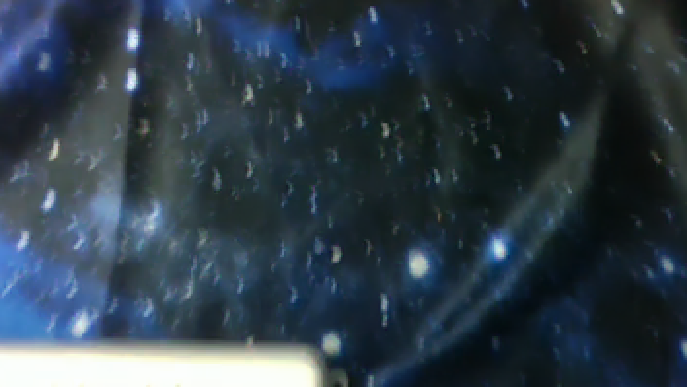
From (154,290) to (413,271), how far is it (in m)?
0.119

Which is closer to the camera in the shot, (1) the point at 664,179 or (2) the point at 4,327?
(1) the point at 664,179

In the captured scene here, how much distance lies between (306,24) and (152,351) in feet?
0.526

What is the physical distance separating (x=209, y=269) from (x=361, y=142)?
0.091m

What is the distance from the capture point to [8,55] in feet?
1.355

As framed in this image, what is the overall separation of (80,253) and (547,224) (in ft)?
0.700

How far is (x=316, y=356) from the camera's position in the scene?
1.251ft

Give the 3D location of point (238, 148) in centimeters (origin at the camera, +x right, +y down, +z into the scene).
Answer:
(-4.8, -2.0, 40.5)

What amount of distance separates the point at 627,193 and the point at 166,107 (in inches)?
8.33

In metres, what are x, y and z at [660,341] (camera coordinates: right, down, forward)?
(0.142, 0.066, 0.385)

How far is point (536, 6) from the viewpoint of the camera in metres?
0.394

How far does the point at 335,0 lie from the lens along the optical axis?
402mm

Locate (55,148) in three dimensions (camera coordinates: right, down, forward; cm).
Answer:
(-13.1, -2.0, 41.1)

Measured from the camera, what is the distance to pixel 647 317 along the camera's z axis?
0.386 metres

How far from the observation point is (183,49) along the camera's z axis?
1.337 feet

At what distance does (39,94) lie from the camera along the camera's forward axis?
412 mm

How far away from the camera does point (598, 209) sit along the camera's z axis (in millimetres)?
388

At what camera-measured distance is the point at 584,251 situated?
1.274 ft

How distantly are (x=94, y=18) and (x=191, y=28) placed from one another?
4.5 cm
